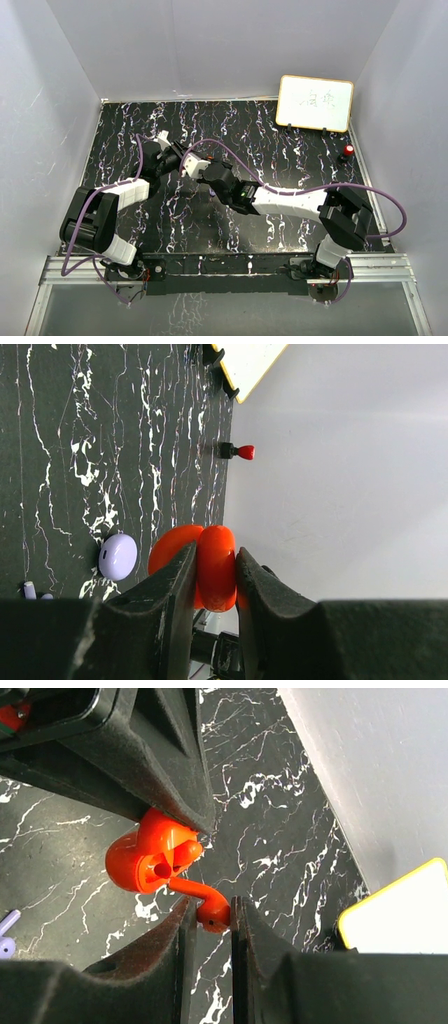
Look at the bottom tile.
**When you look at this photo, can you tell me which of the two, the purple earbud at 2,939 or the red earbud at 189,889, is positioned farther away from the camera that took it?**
purple earbud

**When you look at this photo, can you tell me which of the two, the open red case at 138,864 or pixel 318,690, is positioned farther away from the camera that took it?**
pixel 318,690

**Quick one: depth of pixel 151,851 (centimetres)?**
14.1

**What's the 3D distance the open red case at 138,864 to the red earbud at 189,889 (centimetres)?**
2.4

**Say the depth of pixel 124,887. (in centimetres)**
15.7

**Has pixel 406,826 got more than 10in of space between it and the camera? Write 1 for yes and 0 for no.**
1

